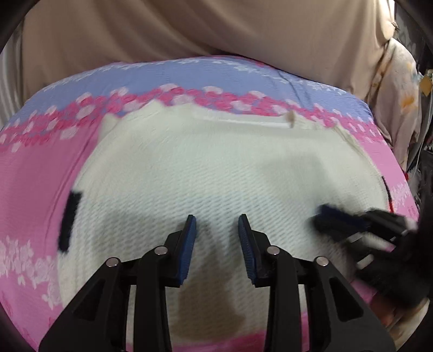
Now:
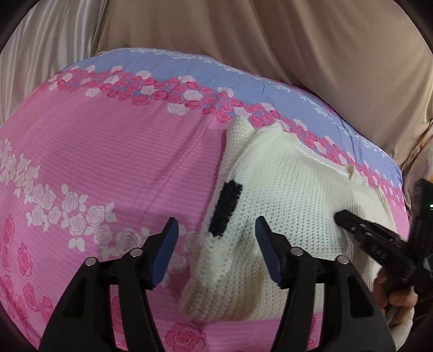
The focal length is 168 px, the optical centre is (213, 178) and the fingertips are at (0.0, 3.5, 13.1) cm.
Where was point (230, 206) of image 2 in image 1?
[69, 219]
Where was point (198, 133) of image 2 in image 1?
[80, 150]
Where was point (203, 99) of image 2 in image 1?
[94, 111]
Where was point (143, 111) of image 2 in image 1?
[45, 148]
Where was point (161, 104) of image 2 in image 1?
[58, 135]
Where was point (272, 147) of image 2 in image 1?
[137, 132]
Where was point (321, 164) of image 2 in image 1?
[240, 123]
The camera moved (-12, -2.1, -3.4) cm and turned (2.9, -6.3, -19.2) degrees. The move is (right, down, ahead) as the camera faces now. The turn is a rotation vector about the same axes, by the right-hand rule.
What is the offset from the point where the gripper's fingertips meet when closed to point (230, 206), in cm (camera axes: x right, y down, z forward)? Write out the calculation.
Match in image 1: (69, 219)
Lens distortion: too large to triangulate
Depth ≈ 13.4 cm
Right of the camera = (x − centre x) × depth / focal length = (230 − 213) × 13.4 / 168 = 1.4 cm
Down from the camera = (y − centre y) × depth / focal length = (206 − 178) × 13.4 / 168 = 2.2 cm
From the fingertips = (right, down, depth) − fingertips = (1.4, 2.2, 13.4) − (0.0, 3.5, 13.1) = (1.4, -1.3, 0.3) cm
Would closing now pinch that exact spot? maybe
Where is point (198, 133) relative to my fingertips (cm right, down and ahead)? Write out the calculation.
Match in image 1: (80, 150)
Lens distortion: too large to triangulate
Depth ≈ 23.0 cm
Right of the camera ≈ -2.2 cm
Down from the camera ≈ -6.3 cm
From the fingertips = (right, down, depth) − fingertips = (-2.2, -6.3, 23.0) − (0.0, 3.5, 13.1) = (-2.2, -9.8, 9.9) cm
Would closing now pinch that exact spot? no
